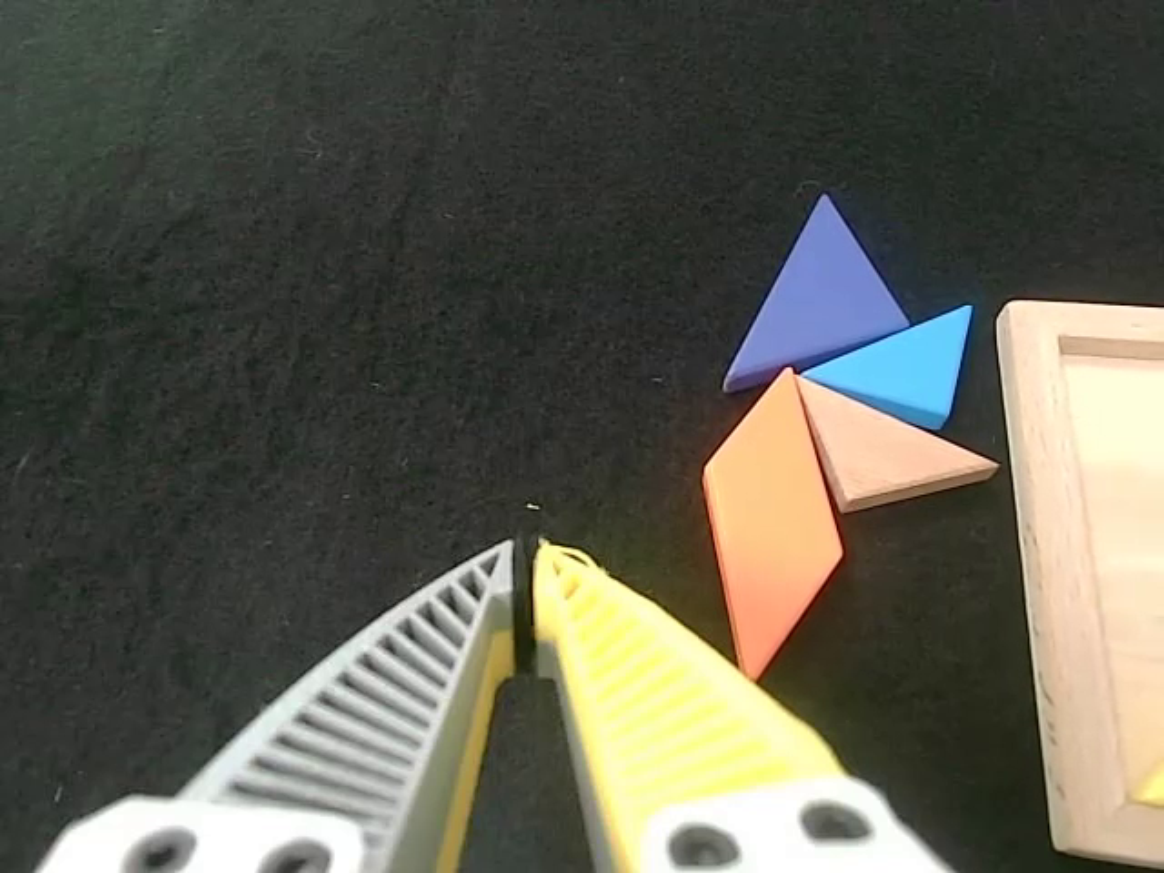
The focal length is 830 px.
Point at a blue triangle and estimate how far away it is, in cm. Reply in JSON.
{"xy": [903, 368], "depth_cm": 18.9}
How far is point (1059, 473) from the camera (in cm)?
17.8
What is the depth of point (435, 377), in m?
0.21
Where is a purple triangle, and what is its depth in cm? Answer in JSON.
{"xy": [824, 293], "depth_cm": 20.2}
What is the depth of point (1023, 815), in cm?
15.0
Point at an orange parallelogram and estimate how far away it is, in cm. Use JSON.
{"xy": [775, 521], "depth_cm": 17.2}
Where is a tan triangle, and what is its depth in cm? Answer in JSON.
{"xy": [883, 457], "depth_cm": 17.8}
